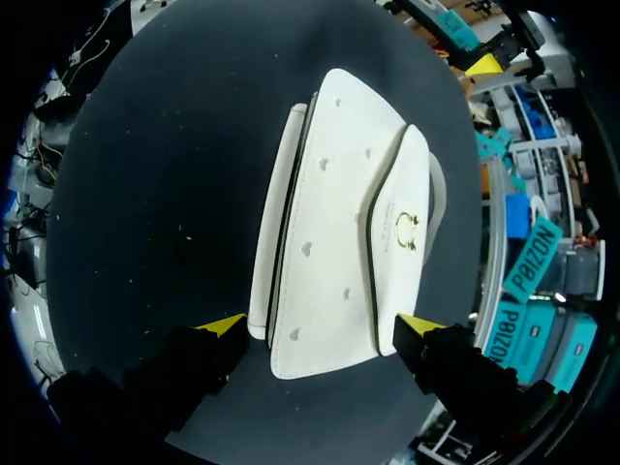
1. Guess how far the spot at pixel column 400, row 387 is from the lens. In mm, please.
Around 252mm.
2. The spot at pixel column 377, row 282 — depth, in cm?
That's 12.6cm.
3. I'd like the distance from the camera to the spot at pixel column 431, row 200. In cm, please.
Its depth is about 25.4cm.
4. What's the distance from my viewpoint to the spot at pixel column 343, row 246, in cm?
I'd estimate 11.4cm.
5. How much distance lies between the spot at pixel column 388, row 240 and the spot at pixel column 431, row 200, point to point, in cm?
That's roughly 17.7cm.
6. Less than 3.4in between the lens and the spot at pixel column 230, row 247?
no
